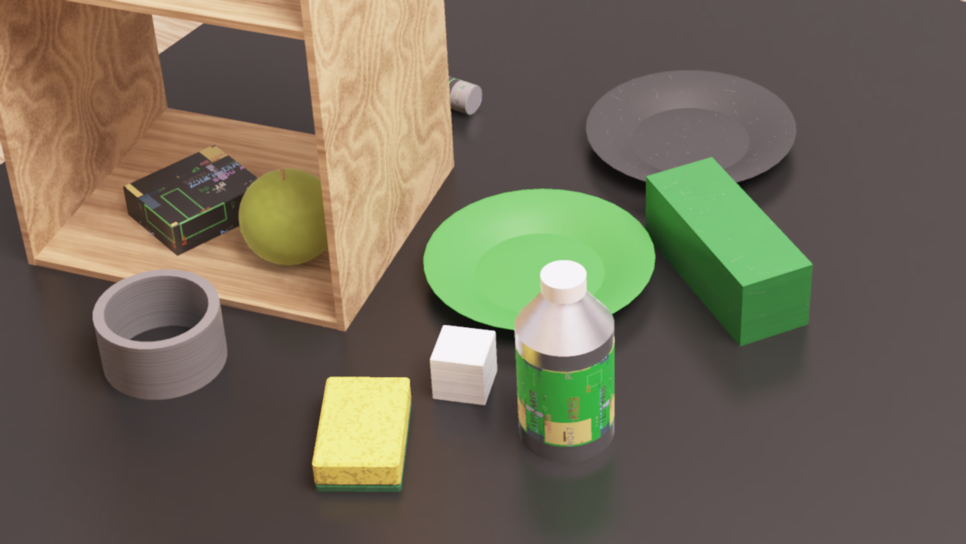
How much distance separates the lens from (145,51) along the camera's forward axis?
5.490ft

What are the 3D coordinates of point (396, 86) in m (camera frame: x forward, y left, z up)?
(1.495, 0.065, 0.139)

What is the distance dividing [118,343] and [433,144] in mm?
323

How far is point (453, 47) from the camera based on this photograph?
180.0cm

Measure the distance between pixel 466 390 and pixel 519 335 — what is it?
10.2 cm

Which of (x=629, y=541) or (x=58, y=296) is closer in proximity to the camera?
(x=629, y=541)

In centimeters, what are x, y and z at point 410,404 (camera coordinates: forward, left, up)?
(141.4, 5.2, -9.4)

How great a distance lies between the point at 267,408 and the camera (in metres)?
1.426

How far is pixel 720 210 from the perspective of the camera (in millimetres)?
1496

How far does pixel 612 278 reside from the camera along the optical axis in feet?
4.970

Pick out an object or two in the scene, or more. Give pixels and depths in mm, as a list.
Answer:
- block (728, 251): 1456 mm

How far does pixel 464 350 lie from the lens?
1408mm

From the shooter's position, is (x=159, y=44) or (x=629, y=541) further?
(x=159, y=44)

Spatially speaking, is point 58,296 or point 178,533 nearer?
point 178,533

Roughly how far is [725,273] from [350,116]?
294 millimetres

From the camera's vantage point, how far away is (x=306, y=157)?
1661 millimetres

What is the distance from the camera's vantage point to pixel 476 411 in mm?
1414

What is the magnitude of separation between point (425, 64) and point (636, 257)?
8.72 inches
